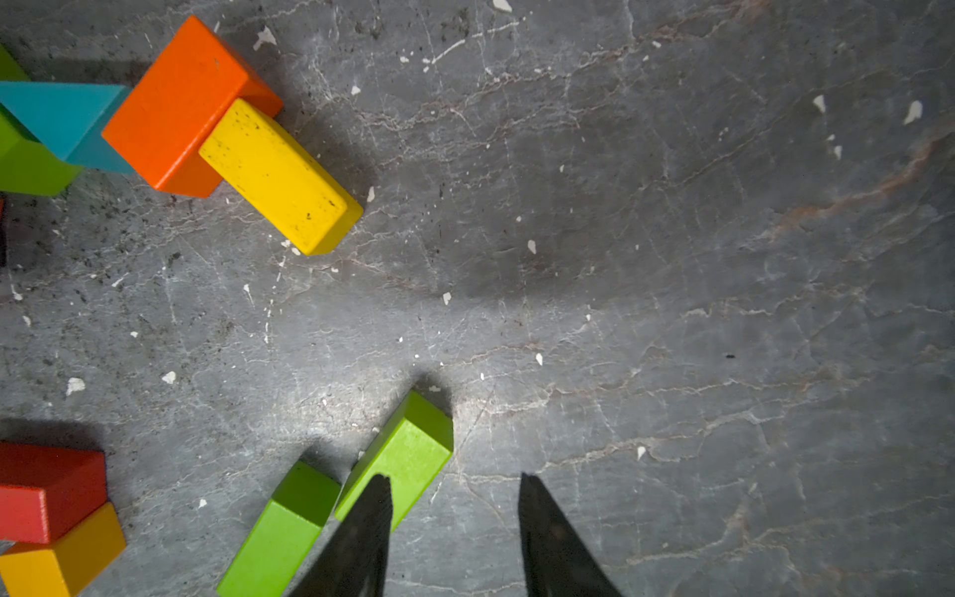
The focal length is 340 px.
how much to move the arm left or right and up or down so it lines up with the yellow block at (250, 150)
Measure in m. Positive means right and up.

[-0.088, +0.077]

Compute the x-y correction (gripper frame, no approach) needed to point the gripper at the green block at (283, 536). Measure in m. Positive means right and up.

[-0.088, -0.082]

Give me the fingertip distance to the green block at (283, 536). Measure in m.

0.125

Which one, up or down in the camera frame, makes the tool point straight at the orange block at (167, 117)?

up

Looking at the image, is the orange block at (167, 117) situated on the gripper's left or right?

left

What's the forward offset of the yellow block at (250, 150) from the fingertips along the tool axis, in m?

0.084

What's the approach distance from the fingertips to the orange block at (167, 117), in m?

0.086

